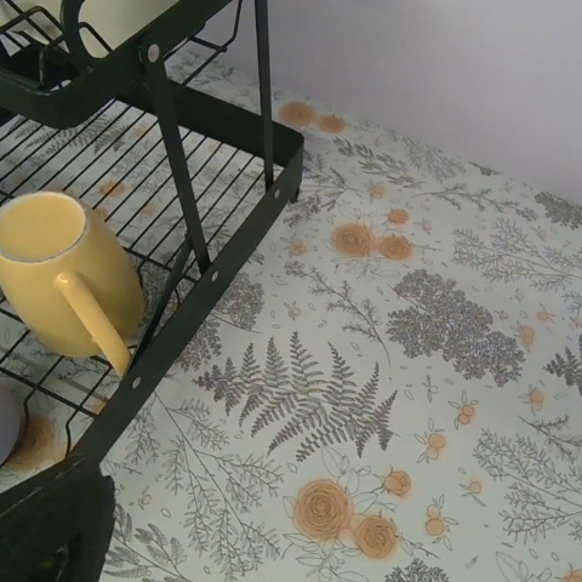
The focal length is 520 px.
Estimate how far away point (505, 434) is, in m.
0.406
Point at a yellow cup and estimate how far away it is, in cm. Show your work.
Pixel: (66, 268)
Edge pixels: (16, 197), (125, 367)
Apparent span = √((125 - 16)² + (367 - 197)²) = 202 px
Actual span ≈ 12.3 cm
Depth = focal length × actual span / apparent span = 520 × 12.3 / 202 = 31.7 cm
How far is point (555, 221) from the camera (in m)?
0.530
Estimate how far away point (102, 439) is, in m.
0.331
